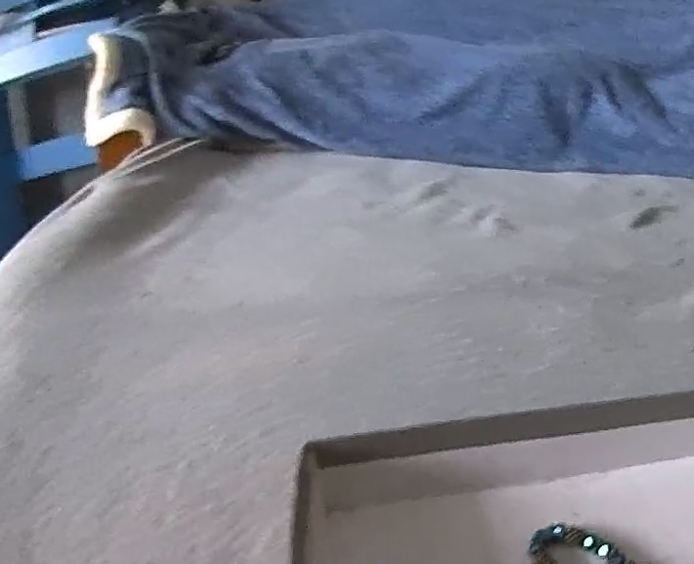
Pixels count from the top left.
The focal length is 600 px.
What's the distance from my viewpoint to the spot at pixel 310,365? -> ~13.9 inches
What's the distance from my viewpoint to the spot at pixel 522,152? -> ~33.6 inches
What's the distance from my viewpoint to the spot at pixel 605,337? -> ~14.0 inches
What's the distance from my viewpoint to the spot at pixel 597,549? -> ~7.8 inches
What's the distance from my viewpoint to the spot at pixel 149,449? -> ~11.5 inches
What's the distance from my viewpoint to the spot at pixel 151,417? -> ~12.5 inches
